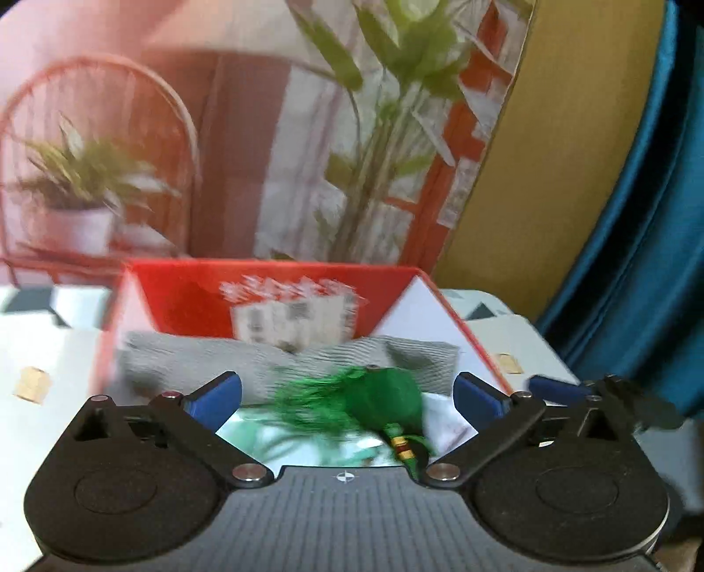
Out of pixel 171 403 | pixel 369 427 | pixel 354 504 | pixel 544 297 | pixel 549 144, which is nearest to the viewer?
pixel 354 504

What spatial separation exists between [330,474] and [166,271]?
25.4cm

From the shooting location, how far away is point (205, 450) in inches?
2.59

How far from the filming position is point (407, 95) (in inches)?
17.69

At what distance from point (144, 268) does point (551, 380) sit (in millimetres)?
335

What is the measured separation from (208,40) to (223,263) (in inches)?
12.95

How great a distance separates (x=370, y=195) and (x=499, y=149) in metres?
0.277

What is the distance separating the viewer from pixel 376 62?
1.327 ft

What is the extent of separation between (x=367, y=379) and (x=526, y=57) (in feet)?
2.080

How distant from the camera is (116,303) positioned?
20.3 centimetres

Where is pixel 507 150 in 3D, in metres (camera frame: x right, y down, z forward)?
(0.311, -0.283, 0.538)

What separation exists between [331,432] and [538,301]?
24.74 inches

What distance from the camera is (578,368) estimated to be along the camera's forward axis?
50.7 cm

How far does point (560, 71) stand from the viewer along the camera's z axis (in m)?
0.414

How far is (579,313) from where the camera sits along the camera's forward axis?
586 millimetres

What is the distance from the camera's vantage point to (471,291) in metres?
0.640

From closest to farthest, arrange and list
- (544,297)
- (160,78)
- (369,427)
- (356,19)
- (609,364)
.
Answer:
(369,427), (160,78), (356,19), (609,364), (544,297)

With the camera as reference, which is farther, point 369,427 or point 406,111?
point 406,111

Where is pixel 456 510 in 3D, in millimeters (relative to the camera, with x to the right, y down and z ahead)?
(20, 38, 48)

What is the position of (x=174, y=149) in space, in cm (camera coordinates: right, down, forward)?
(-25.3, -21.6, 40.1)

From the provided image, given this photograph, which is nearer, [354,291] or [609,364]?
[354,291]

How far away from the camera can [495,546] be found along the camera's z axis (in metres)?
0.038

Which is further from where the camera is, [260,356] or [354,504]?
[260,356]
